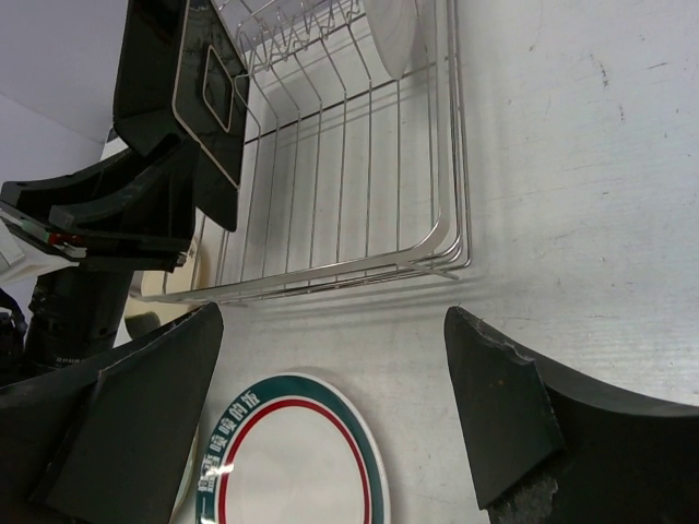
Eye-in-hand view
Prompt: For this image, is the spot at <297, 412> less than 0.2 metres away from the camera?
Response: no

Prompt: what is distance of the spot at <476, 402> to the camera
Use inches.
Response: 4.6 inches

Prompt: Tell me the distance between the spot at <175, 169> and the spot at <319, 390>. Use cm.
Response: 20.6 centimetres

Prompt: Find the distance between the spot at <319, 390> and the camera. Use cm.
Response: 35.1 centimetres

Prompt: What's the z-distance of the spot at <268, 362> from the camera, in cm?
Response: 41.7 centimetres

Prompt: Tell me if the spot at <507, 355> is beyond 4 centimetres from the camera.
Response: yes

